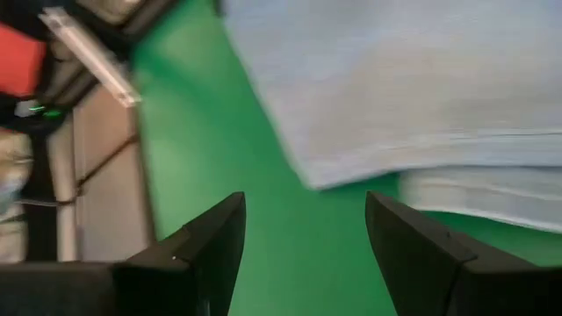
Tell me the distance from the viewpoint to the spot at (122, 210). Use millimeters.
~352 mm
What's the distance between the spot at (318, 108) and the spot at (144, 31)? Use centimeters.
~35.7 cm
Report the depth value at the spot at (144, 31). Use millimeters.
~445 mm
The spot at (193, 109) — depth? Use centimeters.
~33.3 cm
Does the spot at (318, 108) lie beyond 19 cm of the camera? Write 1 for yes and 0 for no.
1
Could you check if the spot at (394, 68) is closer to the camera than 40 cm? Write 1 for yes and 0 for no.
1
